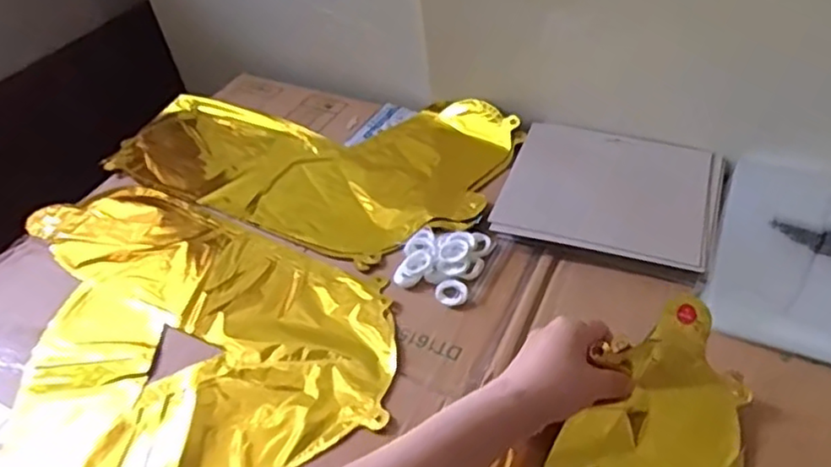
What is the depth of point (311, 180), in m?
0.701
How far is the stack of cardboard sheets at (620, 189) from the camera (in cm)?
65.3
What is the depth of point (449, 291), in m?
0.564
